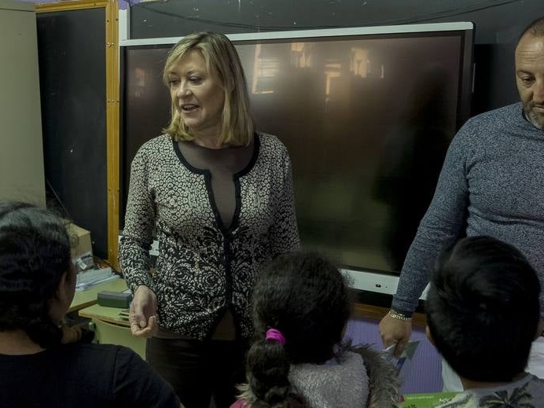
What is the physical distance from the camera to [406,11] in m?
2.42

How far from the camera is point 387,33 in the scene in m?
2.36

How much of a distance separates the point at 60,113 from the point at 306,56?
5.05ft

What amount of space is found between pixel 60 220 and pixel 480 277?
0.67 metres

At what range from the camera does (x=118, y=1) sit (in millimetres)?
3134

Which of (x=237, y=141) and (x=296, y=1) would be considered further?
(x=296, y=1)

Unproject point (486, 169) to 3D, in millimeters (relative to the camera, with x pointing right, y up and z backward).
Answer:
(569, 92, -1826)

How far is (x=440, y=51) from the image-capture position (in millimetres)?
2266

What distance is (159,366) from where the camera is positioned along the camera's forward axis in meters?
1.78

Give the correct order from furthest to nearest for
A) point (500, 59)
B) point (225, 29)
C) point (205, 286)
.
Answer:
point (225, 29) → point (500, 59) → point (205, 286)

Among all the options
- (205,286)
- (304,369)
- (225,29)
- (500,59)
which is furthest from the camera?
(225,29)

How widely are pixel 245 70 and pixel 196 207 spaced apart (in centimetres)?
106

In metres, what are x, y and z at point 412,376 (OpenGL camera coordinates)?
(0.54, -0.67, -2.61)

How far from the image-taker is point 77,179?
340 centimetres

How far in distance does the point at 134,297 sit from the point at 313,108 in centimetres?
115

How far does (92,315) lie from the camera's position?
108 inches

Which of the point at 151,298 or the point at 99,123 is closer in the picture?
the point at 151,298

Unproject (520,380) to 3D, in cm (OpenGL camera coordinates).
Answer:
(38, -27, -106)

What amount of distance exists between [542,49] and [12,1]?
2558 mm

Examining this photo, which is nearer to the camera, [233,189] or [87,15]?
[233,189]

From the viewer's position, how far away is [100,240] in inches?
132

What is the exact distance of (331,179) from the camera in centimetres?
255

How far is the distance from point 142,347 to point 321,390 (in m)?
1.90
